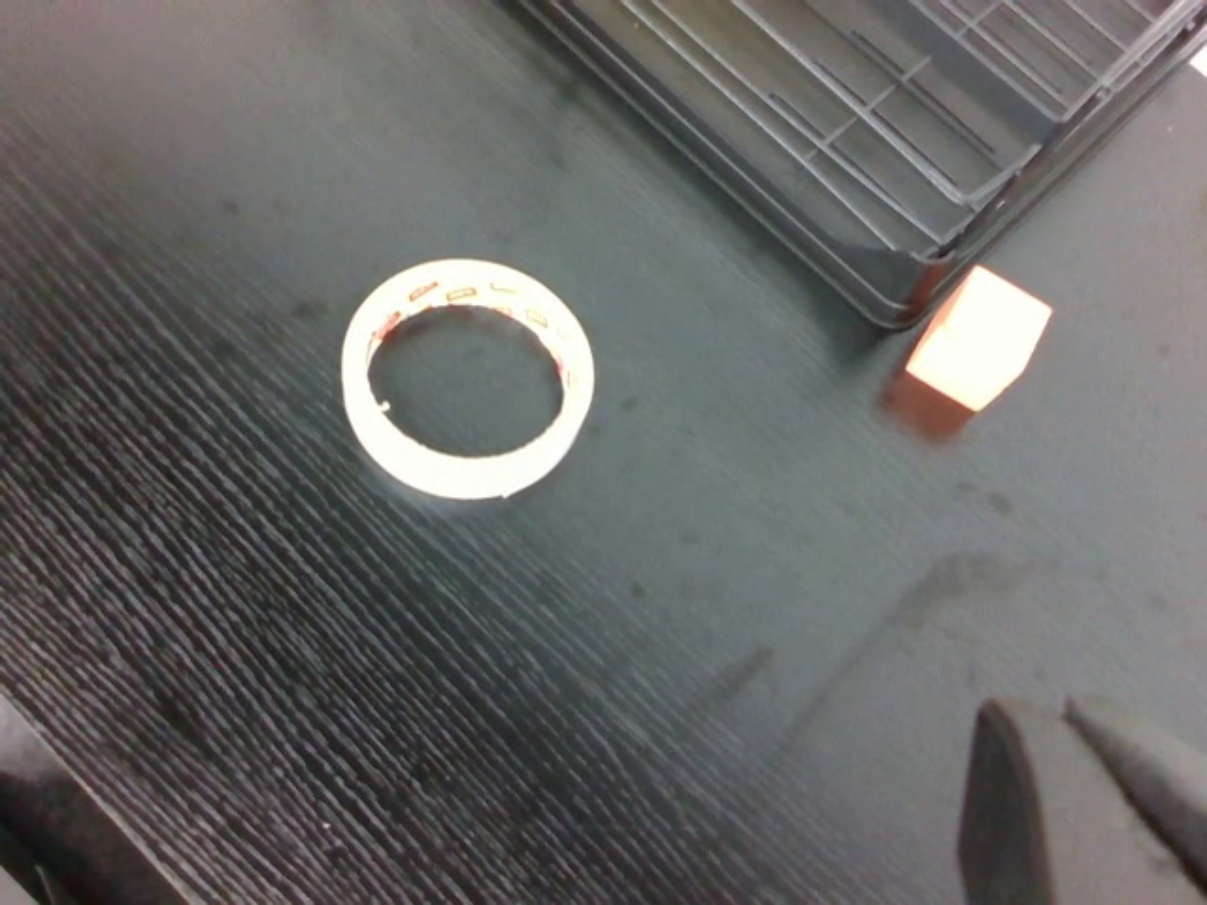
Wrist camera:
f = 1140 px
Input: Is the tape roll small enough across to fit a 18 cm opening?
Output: yes
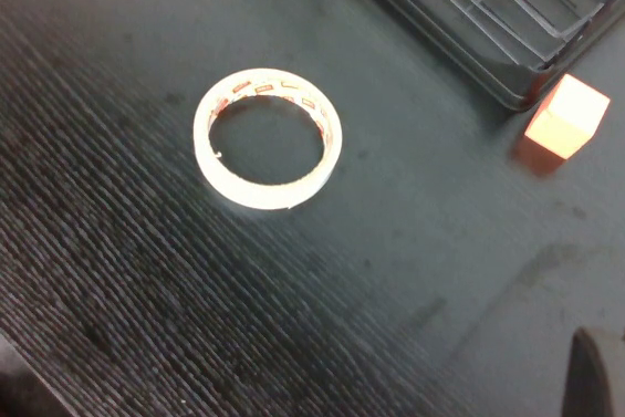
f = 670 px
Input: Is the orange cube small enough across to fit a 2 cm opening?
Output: no
